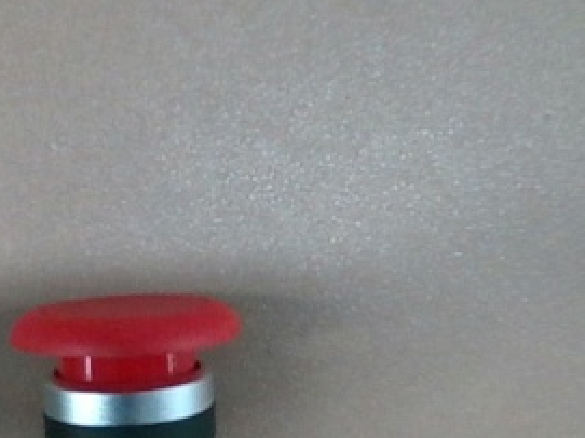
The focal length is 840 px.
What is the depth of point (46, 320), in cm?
14.9
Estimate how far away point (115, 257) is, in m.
0.16
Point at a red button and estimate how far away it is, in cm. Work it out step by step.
Pixel: (126, 335)
Edge pixels: (11, 341), (225, 341)
Size in the image = 225 - 11 = 214 px
Physical size ≈ 3.8 cm
Depth = focal length × physical size / size in the image = 840 × 3.8 / 214 = 14.9 cm
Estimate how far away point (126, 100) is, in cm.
16.0
